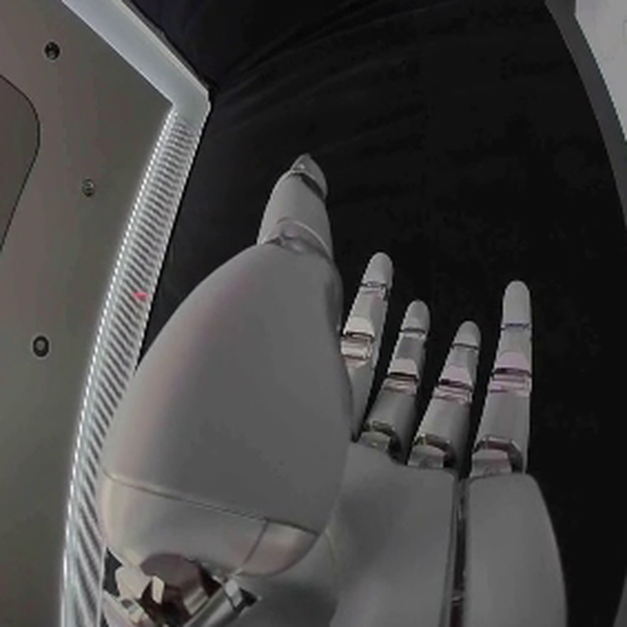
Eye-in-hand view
Q: Please tell me whether the spot at x=300, y=43 or the spot at x=178, y=233 is farther from the camera. Reply in plain English.
A: Checking the spot at x=300, y=43 against the spot at x=178, y=233, the farther from the camera turns out to be the spot at x=178, y=233.
Q: Find out if the spot at x=72, y=105 is farther than 2 meters from the camera
A: no
Q: Give me the direct distance from the spot at x=72, y=105 to the spot at x=295, y=134. I need it in m. Reply in plain English.
A: Going straight from the spot at x=72, y=105 to the spot at x=295, y=134 covers 1.109 meters.
